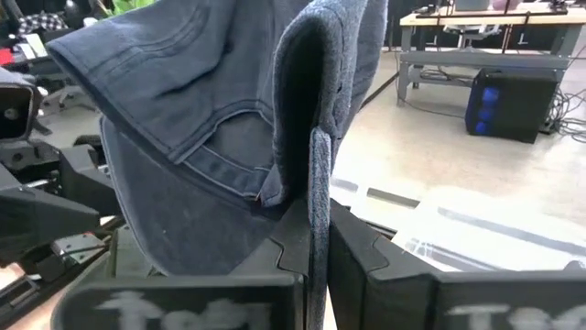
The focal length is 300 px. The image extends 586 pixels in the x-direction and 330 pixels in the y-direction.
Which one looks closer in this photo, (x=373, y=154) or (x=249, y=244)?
(x=249, y=244)

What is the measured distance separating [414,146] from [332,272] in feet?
8.67

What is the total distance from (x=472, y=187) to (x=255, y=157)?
220.2cm

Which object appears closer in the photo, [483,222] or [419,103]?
[483,222]

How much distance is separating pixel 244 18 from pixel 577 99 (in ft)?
12.13

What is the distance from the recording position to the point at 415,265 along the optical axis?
0.199 ft

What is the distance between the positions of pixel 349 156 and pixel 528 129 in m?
1.42

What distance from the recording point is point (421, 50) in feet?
9.71

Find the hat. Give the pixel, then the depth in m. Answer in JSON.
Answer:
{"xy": [317, 198], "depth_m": 0.083}

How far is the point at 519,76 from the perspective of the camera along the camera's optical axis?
217.1cm

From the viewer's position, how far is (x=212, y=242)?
0.591 feet

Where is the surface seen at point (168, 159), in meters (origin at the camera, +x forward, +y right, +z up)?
(0.182, -0.076, 0.003)

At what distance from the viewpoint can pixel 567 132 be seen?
2429 mm

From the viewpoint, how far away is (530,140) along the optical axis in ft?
7.77

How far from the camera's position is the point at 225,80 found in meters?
0.20

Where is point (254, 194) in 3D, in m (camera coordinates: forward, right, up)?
(0.175, -0.022, -0.018)

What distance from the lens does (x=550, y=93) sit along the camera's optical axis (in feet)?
7.04
